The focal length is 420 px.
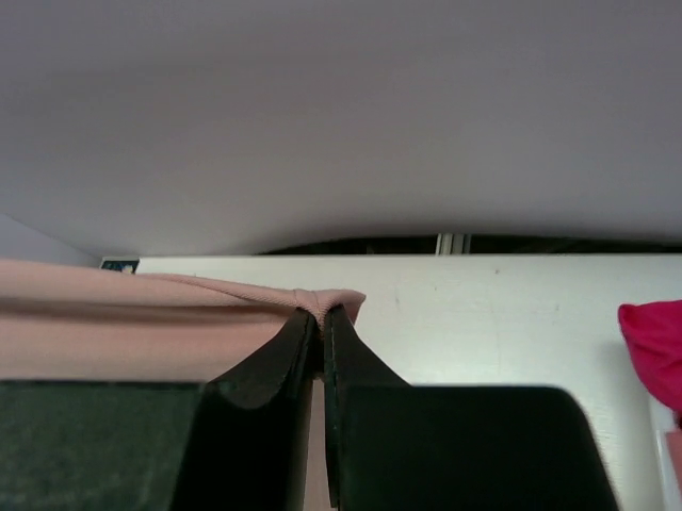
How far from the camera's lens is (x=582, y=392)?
43.8 cm

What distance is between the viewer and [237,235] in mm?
684

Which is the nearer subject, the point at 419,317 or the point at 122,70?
the point at 122,70

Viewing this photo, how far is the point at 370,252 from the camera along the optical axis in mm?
637

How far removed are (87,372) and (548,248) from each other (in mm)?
516

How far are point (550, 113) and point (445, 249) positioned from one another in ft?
0.85

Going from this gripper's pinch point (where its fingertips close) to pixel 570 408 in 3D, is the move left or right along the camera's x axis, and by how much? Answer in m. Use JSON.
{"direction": "right", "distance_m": 0.025}

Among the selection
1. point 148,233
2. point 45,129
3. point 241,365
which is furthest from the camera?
point 148,233

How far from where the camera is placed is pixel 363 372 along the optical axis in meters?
0.08

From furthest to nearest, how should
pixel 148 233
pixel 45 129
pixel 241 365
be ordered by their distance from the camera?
pixel 148 233
pixel 45 129
pixel 241 365

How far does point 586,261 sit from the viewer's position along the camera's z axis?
496 millimetres

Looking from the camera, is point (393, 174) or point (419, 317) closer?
point (393, 174)

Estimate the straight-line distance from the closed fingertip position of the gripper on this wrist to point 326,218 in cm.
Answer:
45.6

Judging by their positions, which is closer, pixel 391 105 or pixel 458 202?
pixel 391 105

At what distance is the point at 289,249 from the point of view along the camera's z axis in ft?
2.30

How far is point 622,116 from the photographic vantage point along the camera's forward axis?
1.106 ft

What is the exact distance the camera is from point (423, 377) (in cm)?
51.0

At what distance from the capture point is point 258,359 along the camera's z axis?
90 mm

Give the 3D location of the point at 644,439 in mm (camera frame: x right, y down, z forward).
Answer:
(295, 173, 402)

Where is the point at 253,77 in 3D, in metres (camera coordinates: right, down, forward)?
(-0.080, -0.168, 0.377)

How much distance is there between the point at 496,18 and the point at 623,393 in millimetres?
380

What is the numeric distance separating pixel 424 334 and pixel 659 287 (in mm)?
264

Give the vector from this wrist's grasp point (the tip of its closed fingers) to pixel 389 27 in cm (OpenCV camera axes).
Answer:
(4.2, -19.0, 15.6)

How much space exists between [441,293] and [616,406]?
223 millimetres

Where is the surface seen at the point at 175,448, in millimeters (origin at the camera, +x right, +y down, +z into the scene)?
(-12, 14, 31)

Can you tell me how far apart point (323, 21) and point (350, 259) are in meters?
0.36

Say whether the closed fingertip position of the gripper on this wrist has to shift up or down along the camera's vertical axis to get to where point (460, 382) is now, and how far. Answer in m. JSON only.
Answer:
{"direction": "down", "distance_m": 0.126}
